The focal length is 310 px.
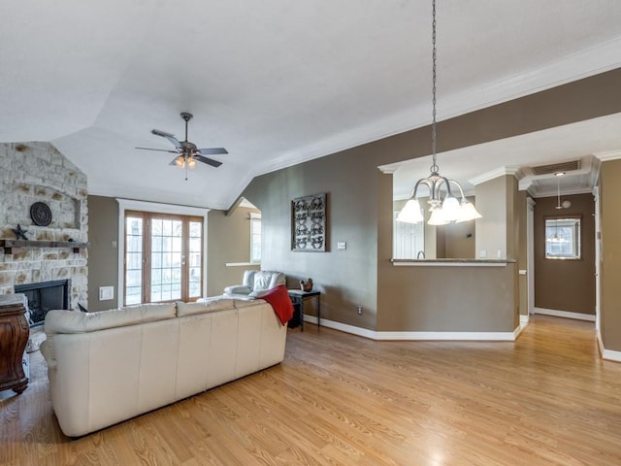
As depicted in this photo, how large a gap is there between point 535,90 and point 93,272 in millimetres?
6785

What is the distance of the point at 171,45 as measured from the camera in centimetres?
255

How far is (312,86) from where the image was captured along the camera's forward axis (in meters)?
3.26

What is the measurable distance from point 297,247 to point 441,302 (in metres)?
2.45

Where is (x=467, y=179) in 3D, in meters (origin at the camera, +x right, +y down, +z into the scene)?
(2.58, -0.89, 5.09)

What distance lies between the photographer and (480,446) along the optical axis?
2.00 m

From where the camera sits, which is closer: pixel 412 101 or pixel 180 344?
pixel 180 344

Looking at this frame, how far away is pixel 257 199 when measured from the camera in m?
6.36

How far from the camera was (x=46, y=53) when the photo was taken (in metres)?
2.23

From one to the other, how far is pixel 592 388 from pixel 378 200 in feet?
9.43

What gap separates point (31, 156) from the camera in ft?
13.7

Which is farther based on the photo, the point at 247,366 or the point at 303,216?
the point at 303,216

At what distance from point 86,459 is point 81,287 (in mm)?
3930

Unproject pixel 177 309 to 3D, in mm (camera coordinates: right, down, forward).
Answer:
(-1074, 613, 2488)

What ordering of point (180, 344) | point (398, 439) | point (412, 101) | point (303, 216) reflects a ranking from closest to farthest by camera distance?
1. point (398, 439)
2. point (180, 344)
3. point (412, 101)
4. point (303, 216)

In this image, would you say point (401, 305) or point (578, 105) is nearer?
point (578, 105)

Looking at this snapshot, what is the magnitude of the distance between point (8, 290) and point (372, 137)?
196 inches

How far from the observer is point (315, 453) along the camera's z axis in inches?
75.6

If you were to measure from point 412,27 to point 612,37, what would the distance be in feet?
5.19

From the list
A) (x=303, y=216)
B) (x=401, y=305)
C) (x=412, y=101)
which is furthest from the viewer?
(x=303, y=216)

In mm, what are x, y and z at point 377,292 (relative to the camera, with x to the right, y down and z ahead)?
(927, 820, 4246)

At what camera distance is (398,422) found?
2.25m

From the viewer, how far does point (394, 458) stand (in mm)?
1876
